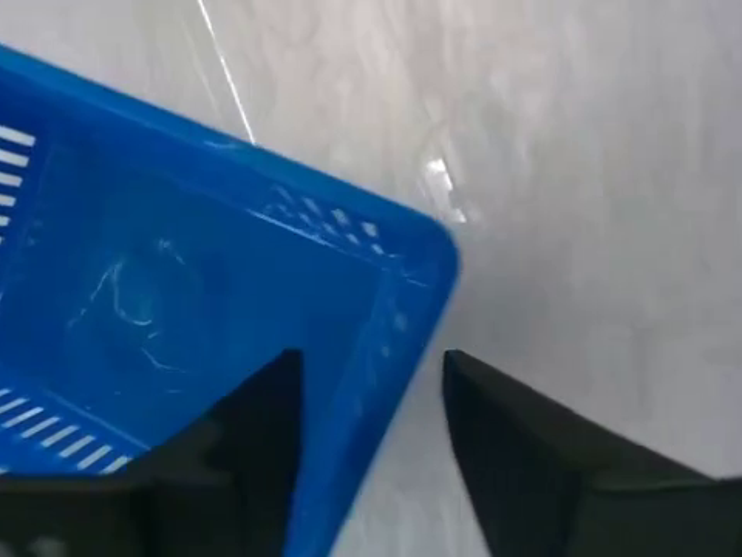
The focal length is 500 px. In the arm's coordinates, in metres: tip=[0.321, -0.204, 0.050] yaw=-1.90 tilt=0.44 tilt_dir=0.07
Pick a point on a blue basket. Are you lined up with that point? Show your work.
Blue basket: at (93, 256)
Going straight down, the gripper lands at: (391, 351)
Offset right in the image ≈ -0.103 m
Offset up in the image ≈ 0.032 m
Image right, in the arm's axes = (cos(yaw), sin(yaw)) = (cos(-1.90), sin(-1.90)) = (-0.323, -0.946)
Image up, in the arm's axes = (-sin(yaw), cos(yaw)) = (0.946, -0.323)
Move = offset right × image right + offset up × image up = -0.103 × (-0.323, -0.946) + 0.032 × (0.946, -0.323) = (0.064, 0.087) m
New position = tip + move = (0.321, -0.204) + (0.064, 0.087) = (0.385, -0.117) m
Length of the move = √(0.064² + 0.087²) = 0.108 m
Lined up (within 0.02 m)? 0.108 ≥ 0.02, so no
